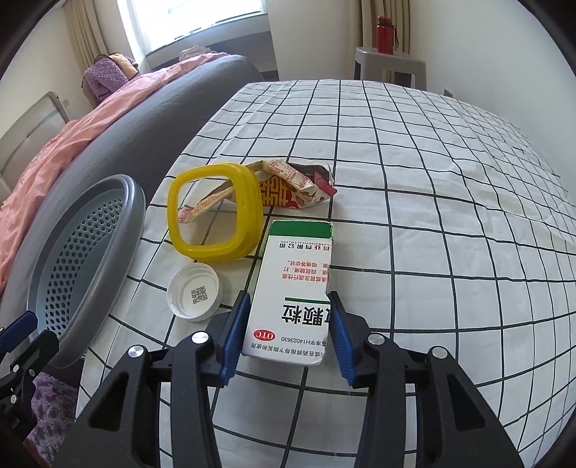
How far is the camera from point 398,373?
57mm

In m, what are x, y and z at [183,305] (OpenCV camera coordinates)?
(-0.073, 0.045, 0.137)

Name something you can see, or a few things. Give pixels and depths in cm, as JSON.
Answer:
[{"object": "basket", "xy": [108, 259], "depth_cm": 13.7}, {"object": "box", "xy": [293, 288], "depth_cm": 10.6}]

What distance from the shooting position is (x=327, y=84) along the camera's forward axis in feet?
1.163

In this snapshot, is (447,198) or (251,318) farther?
(447,198)

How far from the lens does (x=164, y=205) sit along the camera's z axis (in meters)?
0.194

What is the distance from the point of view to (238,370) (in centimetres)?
11.0

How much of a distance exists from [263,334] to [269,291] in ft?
0.070

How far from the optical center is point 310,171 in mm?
148

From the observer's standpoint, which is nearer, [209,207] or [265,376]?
[265,376]

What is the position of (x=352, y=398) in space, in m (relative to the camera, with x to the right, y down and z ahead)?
(0.035, 0.085, 0.094)

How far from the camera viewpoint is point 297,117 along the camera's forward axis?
27.1 centimetres

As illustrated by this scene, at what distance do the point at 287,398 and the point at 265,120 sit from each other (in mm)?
307

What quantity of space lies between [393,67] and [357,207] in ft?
2.852

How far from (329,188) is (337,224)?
1.07 inches

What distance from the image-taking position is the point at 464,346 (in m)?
0.094

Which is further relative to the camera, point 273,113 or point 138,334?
point 273,113

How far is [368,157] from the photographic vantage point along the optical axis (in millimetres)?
202
